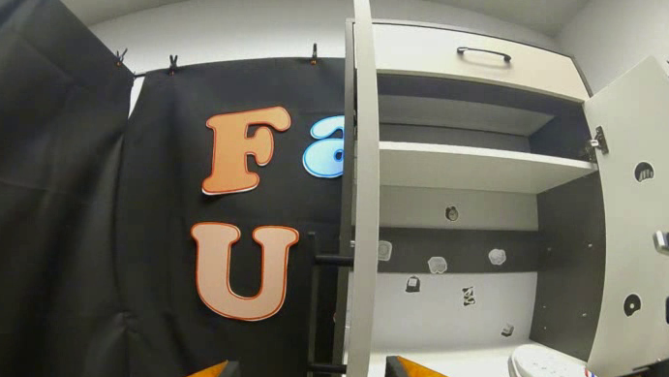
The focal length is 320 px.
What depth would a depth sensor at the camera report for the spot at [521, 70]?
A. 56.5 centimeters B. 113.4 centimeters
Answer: A
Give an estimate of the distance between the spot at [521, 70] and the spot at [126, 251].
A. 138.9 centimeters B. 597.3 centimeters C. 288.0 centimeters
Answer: A
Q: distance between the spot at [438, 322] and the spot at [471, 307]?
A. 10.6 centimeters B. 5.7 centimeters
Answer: A
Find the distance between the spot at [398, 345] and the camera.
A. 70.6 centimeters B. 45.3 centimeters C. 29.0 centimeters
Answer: A
